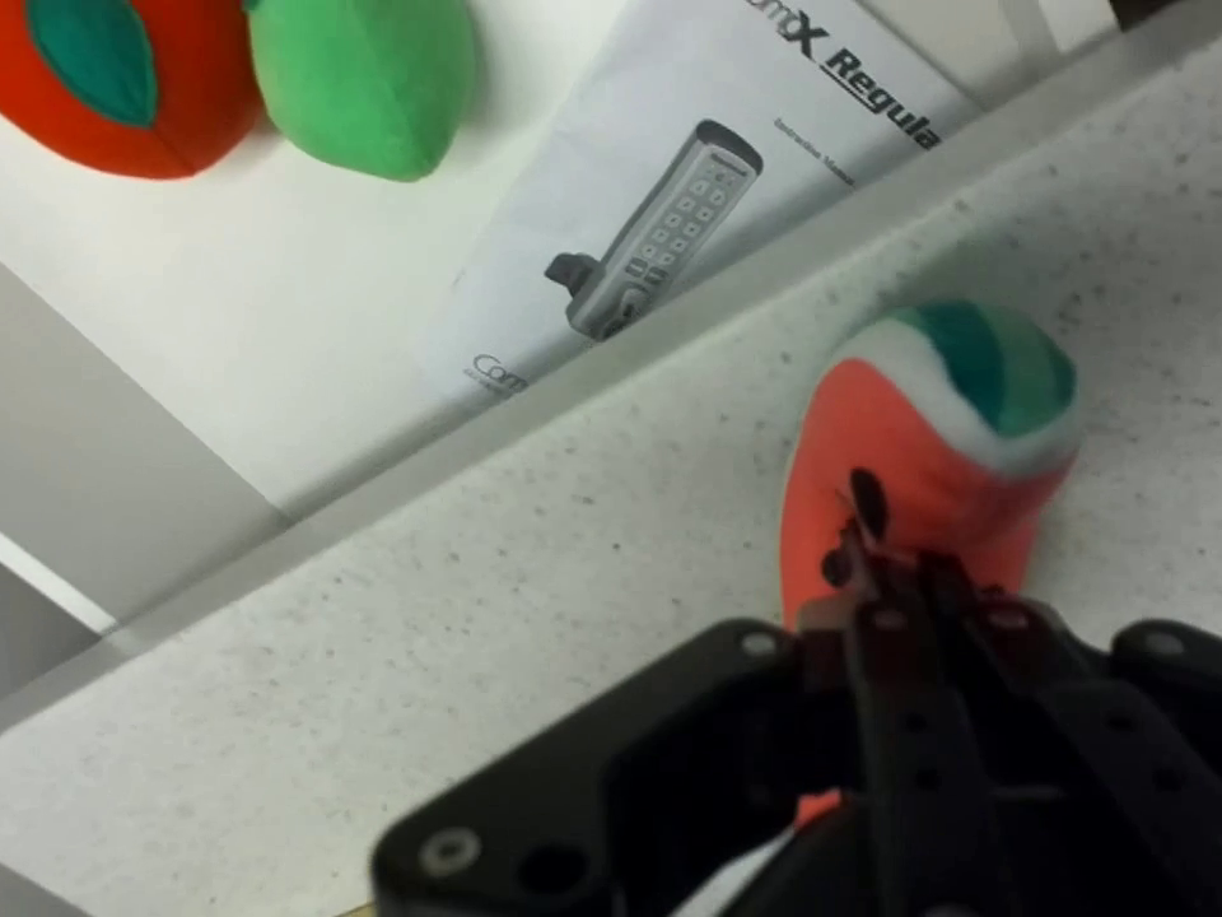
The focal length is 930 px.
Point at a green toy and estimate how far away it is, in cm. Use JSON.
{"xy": [364, 61], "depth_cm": 26.3}
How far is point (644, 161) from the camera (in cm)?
32.5
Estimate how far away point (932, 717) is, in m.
0.10
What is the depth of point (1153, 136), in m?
0.16
